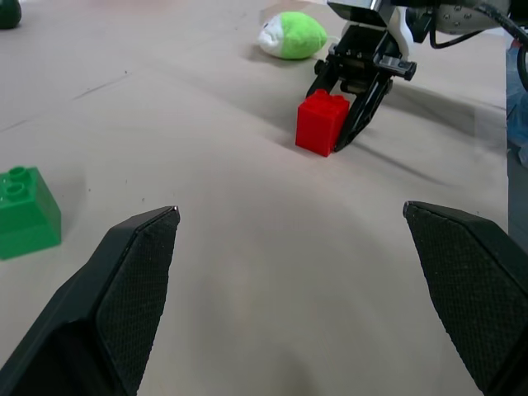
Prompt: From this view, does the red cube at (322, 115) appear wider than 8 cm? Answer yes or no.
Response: no

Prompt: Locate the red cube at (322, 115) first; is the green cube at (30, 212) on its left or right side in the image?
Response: left

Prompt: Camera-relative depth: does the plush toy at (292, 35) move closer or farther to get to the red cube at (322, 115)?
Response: closer

